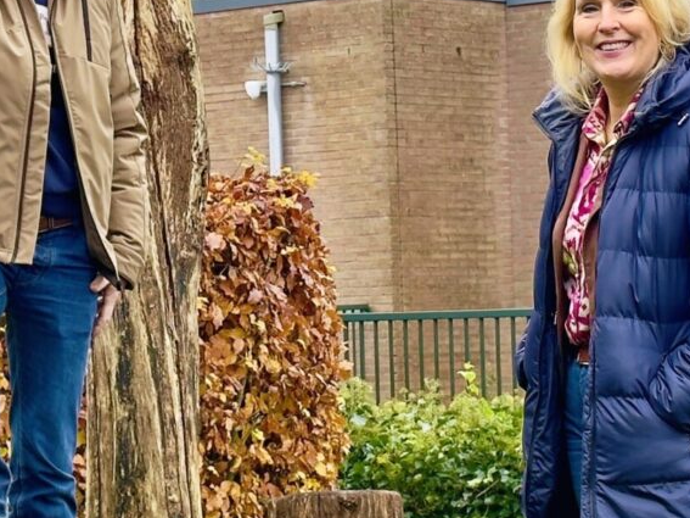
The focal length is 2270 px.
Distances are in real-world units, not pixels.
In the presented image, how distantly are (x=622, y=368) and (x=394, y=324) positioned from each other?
10.1 metres

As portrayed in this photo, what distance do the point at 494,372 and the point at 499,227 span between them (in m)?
8.58

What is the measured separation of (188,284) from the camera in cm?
710

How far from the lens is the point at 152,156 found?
23.5ft

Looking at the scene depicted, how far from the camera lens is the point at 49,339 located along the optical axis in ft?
18.4

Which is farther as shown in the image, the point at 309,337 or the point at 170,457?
the point at 309,337

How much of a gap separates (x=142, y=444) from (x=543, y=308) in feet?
7.05

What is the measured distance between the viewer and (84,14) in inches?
226

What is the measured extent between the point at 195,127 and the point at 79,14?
5.02 feet

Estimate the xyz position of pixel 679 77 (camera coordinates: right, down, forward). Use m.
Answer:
(0.70, -0.38, 4.77)

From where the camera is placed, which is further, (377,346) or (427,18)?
(427,18)

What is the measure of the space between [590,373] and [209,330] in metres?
6.06

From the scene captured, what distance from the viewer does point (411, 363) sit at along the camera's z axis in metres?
14.7

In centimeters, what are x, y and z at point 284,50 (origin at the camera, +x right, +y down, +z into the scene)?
(-59, -202, 2209)

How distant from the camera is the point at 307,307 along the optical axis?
11.2 m

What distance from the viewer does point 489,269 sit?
22619 millimetres

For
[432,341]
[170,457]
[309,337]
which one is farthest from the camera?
[432,341]

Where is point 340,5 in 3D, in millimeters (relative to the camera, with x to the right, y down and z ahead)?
(-46, -2393, 21467)

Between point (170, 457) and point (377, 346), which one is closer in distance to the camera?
point (170, 457)

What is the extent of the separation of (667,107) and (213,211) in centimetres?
615

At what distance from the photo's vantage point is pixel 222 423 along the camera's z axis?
10632mm

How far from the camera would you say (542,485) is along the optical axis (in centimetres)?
499

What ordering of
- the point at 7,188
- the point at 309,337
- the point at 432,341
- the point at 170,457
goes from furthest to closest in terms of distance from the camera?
the point at 432,341 > the point at 309,337 > the point at 170,457 > the point at 7,188
